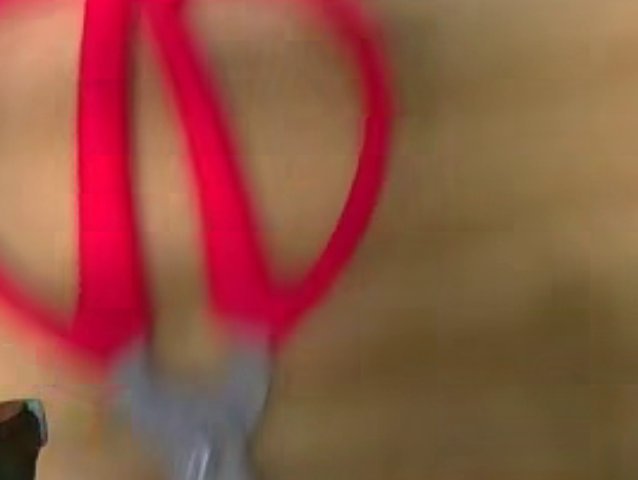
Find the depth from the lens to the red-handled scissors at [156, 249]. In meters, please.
0.155 meters.

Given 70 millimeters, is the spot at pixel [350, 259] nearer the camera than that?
No.

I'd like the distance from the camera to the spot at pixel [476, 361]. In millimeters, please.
148 millimeters.

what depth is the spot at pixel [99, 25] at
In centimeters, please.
16.7 centimeters.

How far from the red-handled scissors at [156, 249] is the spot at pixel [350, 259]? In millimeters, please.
32 millimeters.

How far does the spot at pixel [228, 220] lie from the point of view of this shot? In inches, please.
6.2 inches.

